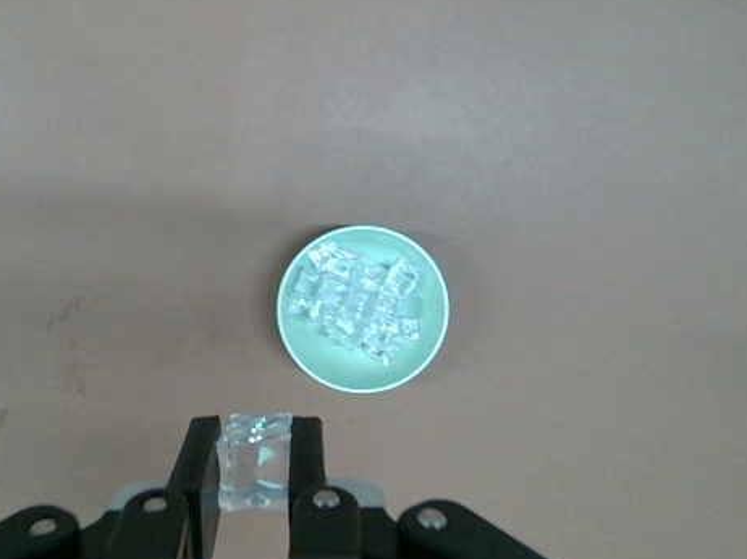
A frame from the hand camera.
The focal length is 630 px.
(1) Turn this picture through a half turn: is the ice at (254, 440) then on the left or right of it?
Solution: right
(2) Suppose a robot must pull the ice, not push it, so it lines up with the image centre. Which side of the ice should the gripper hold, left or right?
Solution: right
